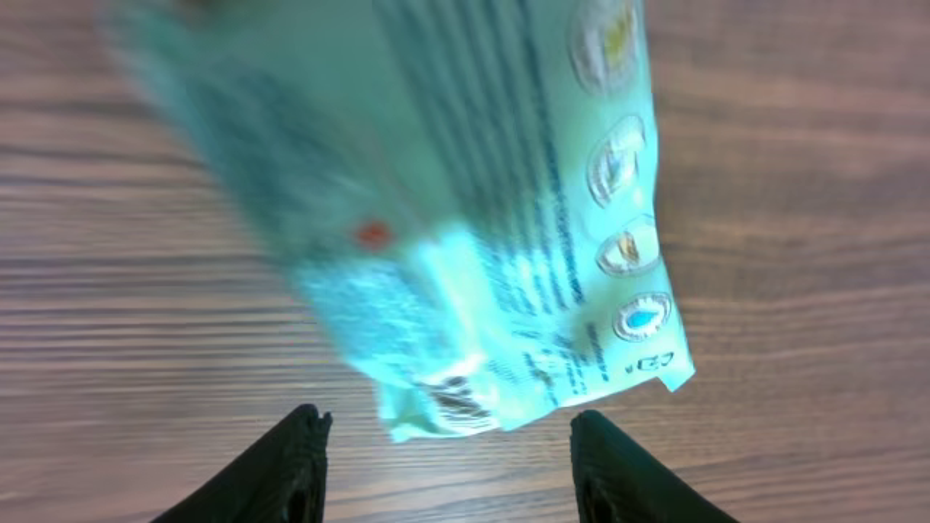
Prompt: What's the depth of the teal wipes pack at pixel (422,135) in this frame? (Unit: inches)
Response: 3.6 inches.

Prompt: Tell me the horizontal and vertical moves to align the end effector with the teal wipes pack at pixel (422,135). (Unit: inches)
Response: Left 0.3 inches; up 2.2 inches.

